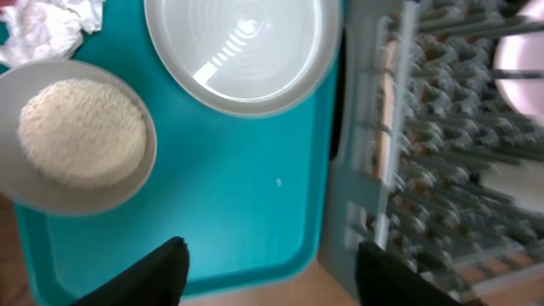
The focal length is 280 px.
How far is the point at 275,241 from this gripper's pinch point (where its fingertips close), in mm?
264

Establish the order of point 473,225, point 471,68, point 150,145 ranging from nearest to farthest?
point 150,145 < point 471,68 < point 473,225

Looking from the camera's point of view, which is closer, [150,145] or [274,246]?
[150,145]

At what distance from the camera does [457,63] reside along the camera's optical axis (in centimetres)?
35.5

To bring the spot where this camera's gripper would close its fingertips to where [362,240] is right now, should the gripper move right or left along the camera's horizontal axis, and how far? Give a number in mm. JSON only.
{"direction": "right", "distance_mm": 97}

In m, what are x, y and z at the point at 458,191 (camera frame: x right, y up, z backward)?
(0.280, -0.057, -0.413)

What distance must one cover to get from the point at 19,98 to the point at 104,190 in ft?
0.314

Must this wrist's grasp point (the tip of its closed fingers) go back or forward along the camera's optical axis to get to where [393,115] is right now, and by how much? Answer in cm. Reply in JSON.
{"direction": "forward", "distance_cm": 14.6}

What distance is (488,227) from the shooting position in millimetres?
461

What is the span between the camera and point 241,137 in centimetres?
30.0

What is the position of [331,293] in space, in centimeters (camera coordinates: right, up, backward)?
(8.8, -20.8, -40.9)

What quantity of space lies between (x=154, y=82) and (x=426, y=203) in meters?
0.381

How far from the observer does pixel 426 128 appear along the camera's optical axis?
1.213ft

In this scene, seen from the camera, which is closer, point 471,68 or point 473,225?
point 471,68

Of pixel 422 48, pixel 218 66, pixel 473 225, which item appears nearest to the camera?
pixel 218 66

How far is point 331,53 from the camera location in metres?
0.295

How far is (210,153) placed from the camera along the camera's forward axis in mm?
294

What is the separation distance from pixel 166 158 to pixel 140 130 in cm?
4.1

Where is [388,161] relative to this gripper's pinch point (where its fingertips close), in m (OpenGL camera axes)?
(0.108, 0.026, -0.158)

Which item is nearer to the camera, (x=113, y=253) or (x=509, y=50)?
(x=113, y=253)

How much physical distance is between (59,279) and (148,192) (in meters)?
0.120

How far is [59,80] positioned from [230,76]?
0.474ft

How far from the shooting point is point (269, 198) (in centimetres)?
33.0

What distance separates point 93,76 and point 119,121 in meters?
0.042

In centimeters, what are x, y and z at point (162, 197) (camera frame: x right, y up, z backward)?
(-11.5, -4.6, -28.9)

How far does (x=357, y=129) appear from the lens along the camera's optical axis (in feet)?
0.950

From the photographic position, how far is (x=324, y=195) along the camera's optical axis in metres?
0.342
